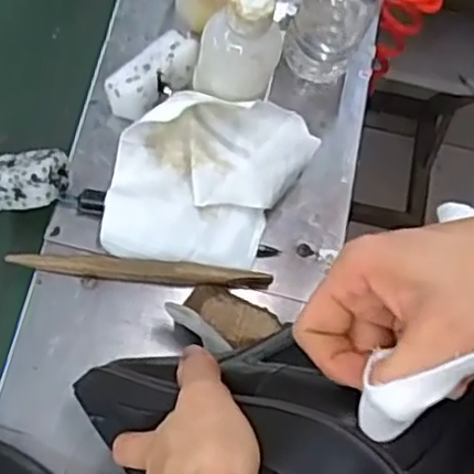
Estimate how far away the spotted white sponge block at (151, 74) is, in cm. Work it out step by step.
Opposite edges: (110, 109), (199, 43)
True size ≈ 8.8 cm
Apparent size = √((199 − 110)² + (109 − 43)²) = 111 px
Focal length ≈ 720 px
Depth = focal length × true size ÷ apparent size = 720 × 8.8 ÷ 111 = 57.1 cm
